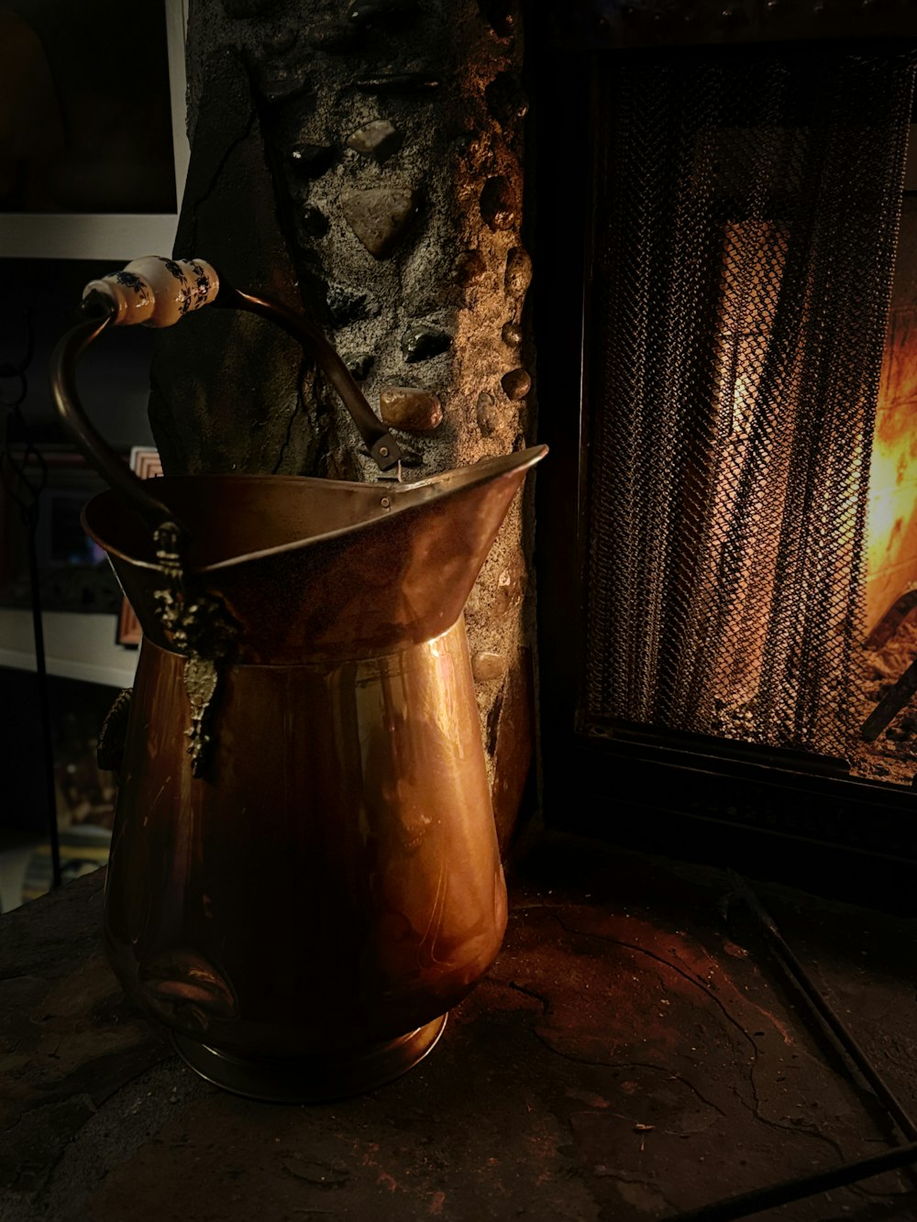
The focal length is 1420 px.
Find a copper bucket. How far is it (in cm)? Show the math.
Location: (297, 762)
Edges: (267, 303), (315, 1097)
Apparent size = √((315 − 267)² + (1097 − 303)²) = 795 px
Actual size ≈ 42.8 cm
Distance = focal length × actual size / apparent size = 1420 × 42.8 / 795 = 76.4 cm
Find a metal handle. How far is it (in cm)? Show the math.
Location: (165, 307)
Edges: (60, 341), (359, 388)
Apparent size = √((359 − 60)² + (388 − 341)²) = 303 px
Actual size ≈ 16.3 cm
Distance = focal length × actual size / apparent size = 1420 × 16.3 / 303 = 76.4 cm
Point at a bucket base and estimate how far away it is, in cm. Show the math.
Location: (311, 1068)
Edges: (201, 1075), (433, 1046)
Apparent size = √((433 − 201)² + (1075 − 1046)²) = 234 px
Actual size ≈ 13.7 cm
Distance = focal length × actual size / apparent size = 1420 × 13.7 / 234 = 83.1 cm
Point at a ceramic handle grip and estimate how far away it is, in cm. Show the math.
Location: (157, 290)
Edges: (83, 298), (219, 281)
Apparent size = √((219 − 83)² + (298 − 281)²) = 137 px
Actual size ≈ 7.5 cm
Distance = focal length × actual size / apparent size = 1420 × 7.5 / 137 = 77.7 cm
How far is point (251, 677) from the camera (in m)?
0.745
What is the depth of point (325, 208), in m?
0.918
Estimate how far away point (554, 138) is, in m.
0.941
